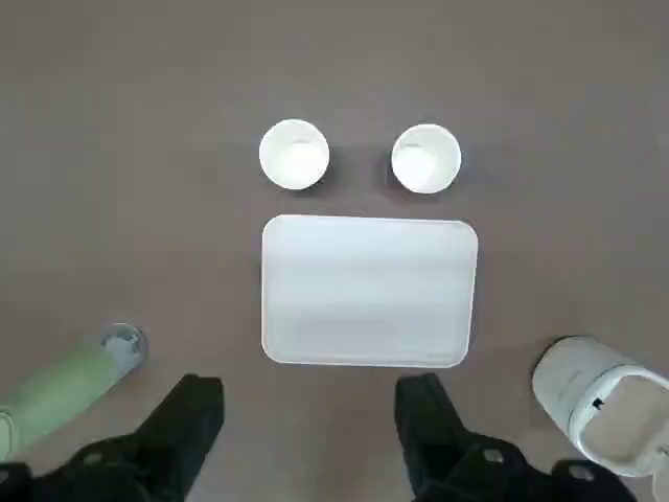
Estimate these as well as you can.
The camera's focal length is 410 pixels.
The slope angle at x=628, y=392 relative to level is 26 deg.
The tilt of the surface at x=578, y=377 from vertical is 0 deg.
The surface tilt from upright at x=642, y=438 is 44 deg.
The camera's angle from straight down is 8 deg.
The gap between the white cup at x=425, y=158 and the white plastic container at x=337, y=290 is 38 millimetres.
